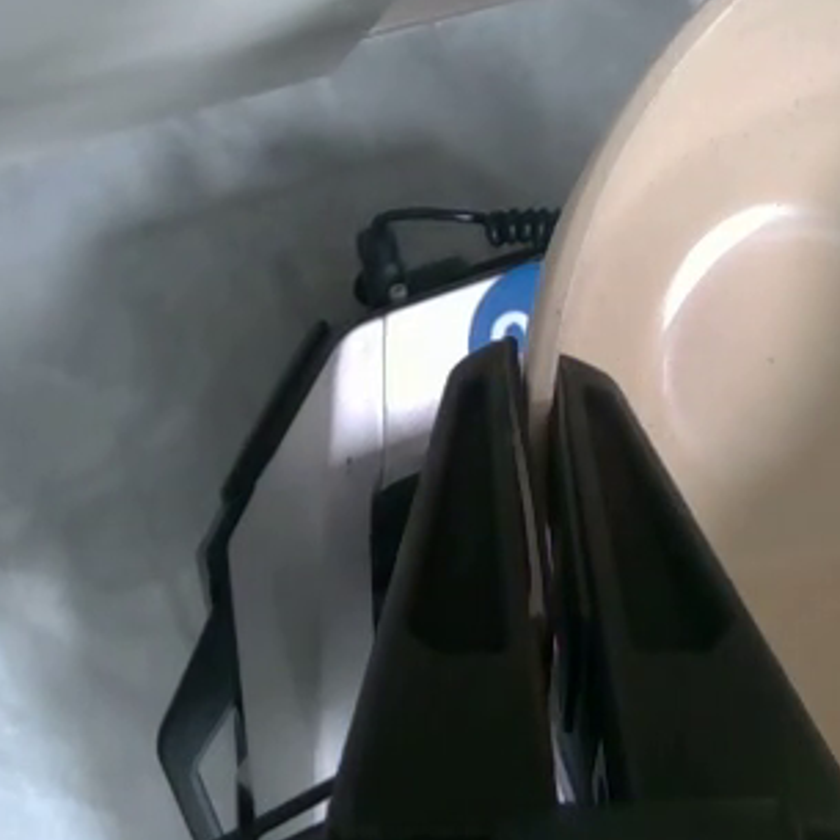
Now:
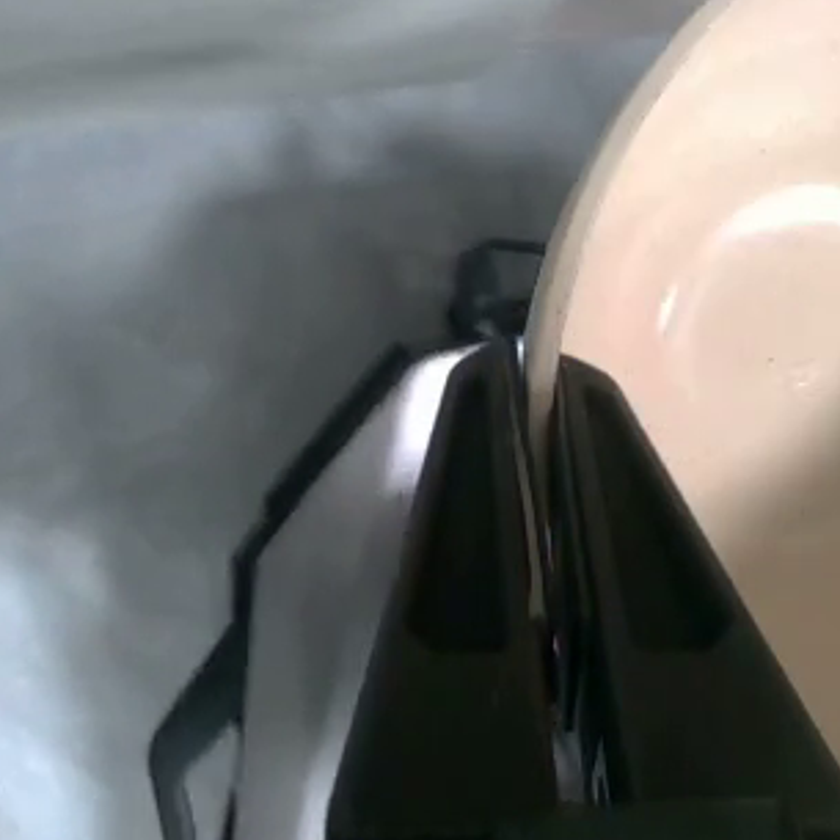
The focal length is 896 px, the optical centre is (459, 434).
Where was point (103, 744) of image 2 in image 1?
[100, 774]
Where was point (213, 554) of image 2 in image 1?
[172, 570]
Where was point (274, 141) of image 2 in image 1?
[156, 162]
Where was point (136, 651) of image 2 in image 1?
[113, 677]
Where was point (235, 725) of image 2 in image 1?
[234, 709]
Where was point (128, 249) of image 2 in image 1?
[32, 289]
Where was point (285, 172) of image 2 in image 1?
[174, 192]
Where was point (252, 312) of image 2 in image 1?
[165, 329]
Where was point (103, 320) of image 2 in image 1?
[20, 362]
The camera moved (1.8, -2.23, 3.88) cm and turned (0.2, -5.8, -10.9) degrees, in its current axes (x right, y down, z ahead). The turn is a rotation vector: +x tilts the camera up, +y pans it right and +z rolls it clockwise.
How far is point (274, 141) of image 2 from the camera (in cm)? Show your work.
In image 1: (156, 162)
Lens distortion: small
Corrected for the turn = (156, 162) rotated by (-0.2, 5.8, 10.9) degrees = (308, 130)
Disparity in x = 308 - 274 = 34 px
Pixels from centre = 308 - 459 = -151 px
Depth = (focal length * move right - pixels from centre * move ahead) / disparity = (896 * 1.8 - (-151) * 3.88) / 34 = (1612.8 - (-585.88)) / 34 = 2198.68 / 34 = 64.7 cm
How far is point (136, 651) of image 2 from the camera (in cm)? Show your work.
In image 1: (113, 677)
Lens distortion: small
Corrected for the turn = (113, 677) rotated by (-0.2, 5.8, 10.9) degrees = (175, 613)
Disparity in x = 175 - 136 = 39 px
Pixels from centre = 175 - 459 = -284 px
Depth = (focal length * move right - pixels from centre * move ahead) / disparity = (896 * 1.8 - (-284) * 3.88) / 39 = (1612.8 - (-1101.92)) / 39 = 2714.72 / 39 = 69.6 cm
